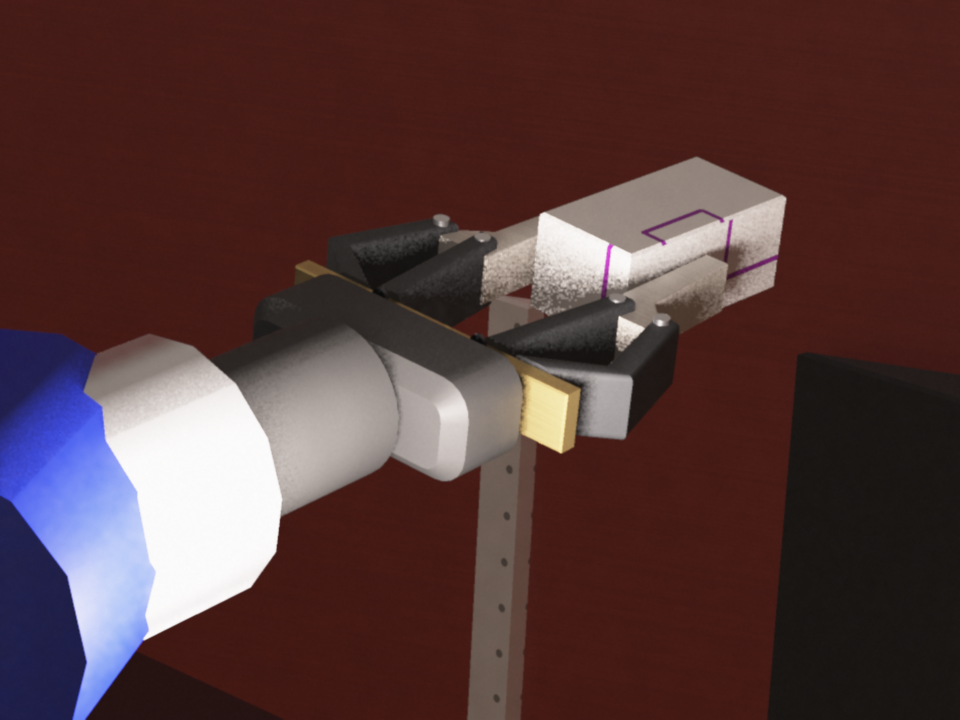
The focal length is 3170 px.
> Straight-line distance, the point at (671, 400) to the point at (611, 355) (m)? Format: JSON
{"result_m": 2.4}
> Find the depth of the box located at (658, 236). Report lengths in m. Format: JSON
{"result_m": 0.9}
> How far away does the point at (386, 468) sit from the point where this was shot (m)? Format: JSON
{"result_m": 3.4}
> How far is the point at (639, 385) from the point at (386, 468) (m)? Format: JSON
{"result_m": 2.6}
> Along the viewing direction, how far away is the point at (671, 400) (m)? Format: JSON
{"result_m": 3.2}
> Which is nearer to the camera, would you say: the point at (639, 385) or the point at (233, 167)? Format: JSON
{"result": "point at (639, 385)"}
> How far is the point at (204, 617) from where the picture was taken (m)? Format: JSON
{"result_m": 3.5}
